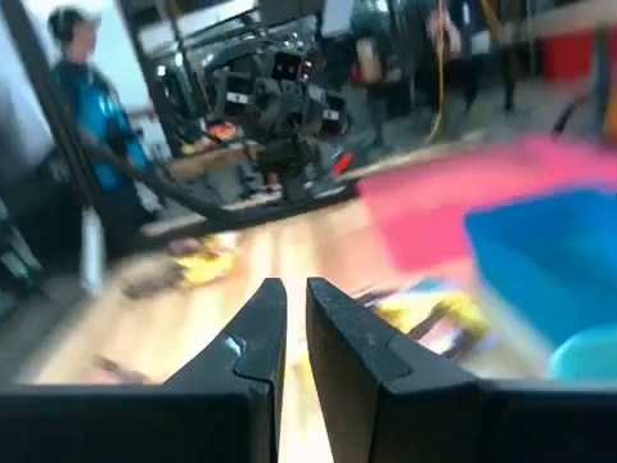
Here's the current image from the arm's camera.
**How much more must the gripper move forward for its fingers to be level with the blue bin at (576, 248), in cm? No need to be exact.**
28

**Sideways adjustment for the blue bin at (576, 248), in cm? No need to be exact. Positive means right.**
29

